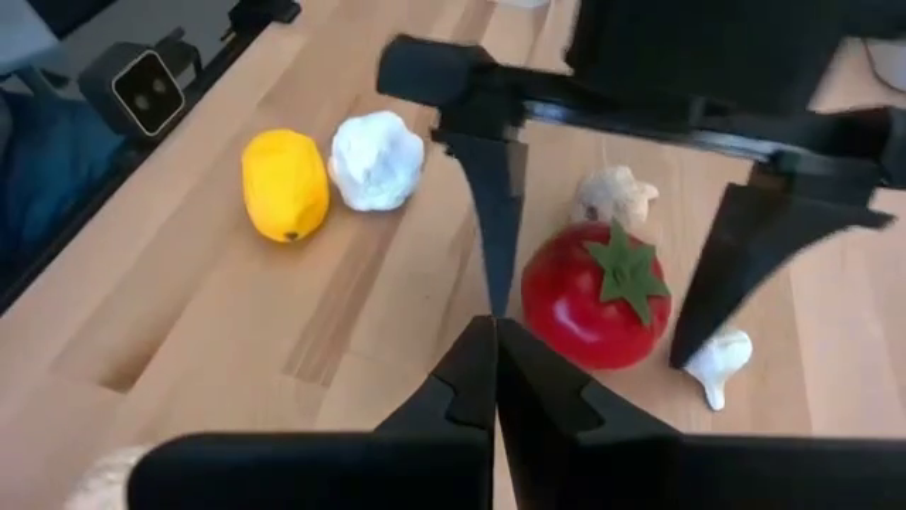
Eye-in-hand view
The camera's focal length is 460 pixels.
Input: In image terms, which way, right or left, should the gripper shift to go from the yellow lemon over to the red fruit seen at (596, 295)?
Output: right
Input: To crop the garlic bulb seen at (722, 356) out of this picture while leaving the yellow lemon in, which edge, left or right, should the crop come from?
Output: right
